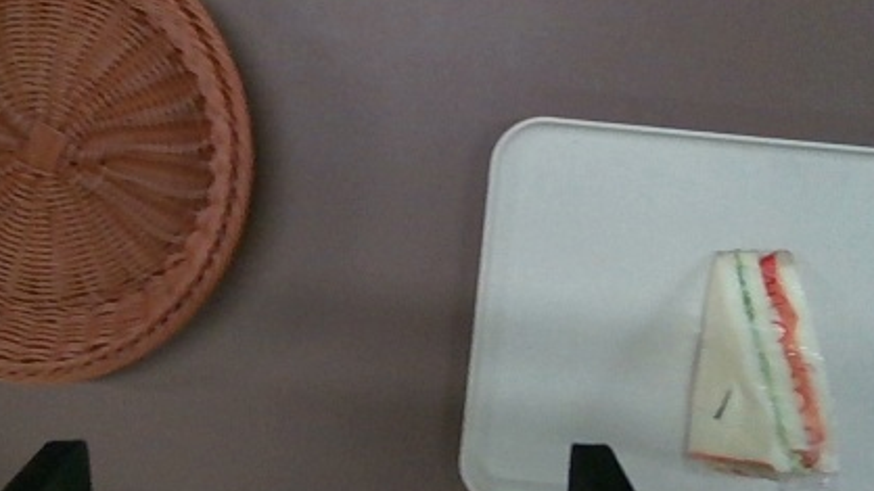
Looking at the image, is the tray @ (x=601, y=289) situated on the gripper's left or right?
I'd say right.
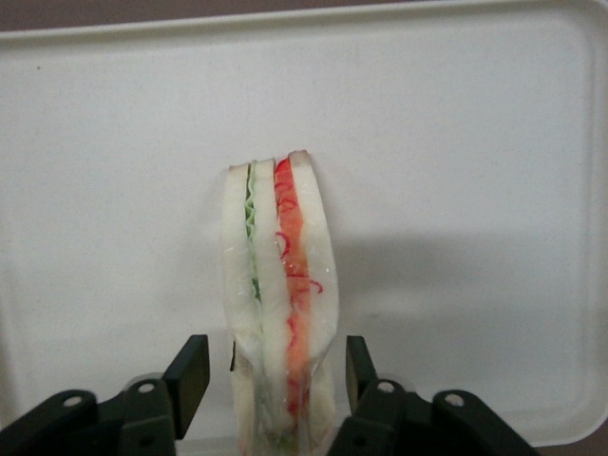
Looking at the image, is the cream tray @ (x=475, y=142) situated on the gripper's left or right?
I'd say right.
